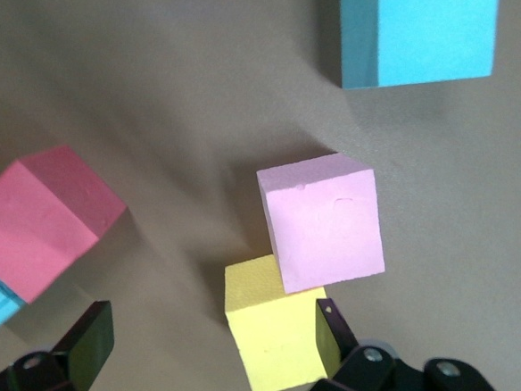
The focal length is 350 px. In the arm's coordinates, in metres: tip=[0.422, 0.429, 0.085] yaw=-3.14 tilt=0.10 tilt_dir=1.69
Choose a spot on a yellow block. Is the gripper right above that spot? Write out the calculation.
Yellow block: pixel (272, 321)
Where the gripper would land: (220, 234)
Error right in the image ≈ 0.032 m
Error up in the image ≈ -0.032 m
Image right, in the arm's axes = (cos(yaw), sin(yaw)) = (cos(-3.14), sin(-3.14)) = (-1.000, -0.002)
Image up, in the arm's axes = (-sin(yaw), cos(yaw)) = (0.002, -1.000)
Move = error right * image right + error up * image up = 0.032 * (-1.000, -0.002) + (-0.032) * (0.002, -1.000) = (-0.032, 0.032) m
Goal = tip + move = (0.422, 0.429) + (-0.032, 0.032) = (0.390, 0.461) m
Distance to move = sqrt((-0.032)^2 + 0.032^2) = 0.045 m
Lined up (within 0.02 m)? 0.045 >= 0.02, so no
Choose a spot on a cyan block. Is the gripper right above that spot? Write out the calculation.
Cyan block: pixel (418, 20)
Where the gripper would land: (220, 234)
Error right in the image ≈ 0.102 m
Error up in the image ≈ 0.132 m
Image right, in the arm's axes = (cos(yaw), sin(yaw)) = (cos(-3.14), sin(-3.14)) = (-1.000, -0.002)
Image up, in the arm's axes = (-sin(yaw), cos(yaw)) = (0.002, -1.000)
Move = error right * image right + error up * image up = 0.102 * (-1.000, -0.002) + 0.132 * (0.002, -1.000) = (-0.102, -0.132) m
Goal = tip + move = (0.422, 0.429) + (-0.102, -0.132) = (0.320, 0.297) m
Distance to move = sqrt((-0.102)^2 + (-0.132)^2) = 0.167 m
Lined up (within 0.02 m)? 0.167 >= 0.02, so no
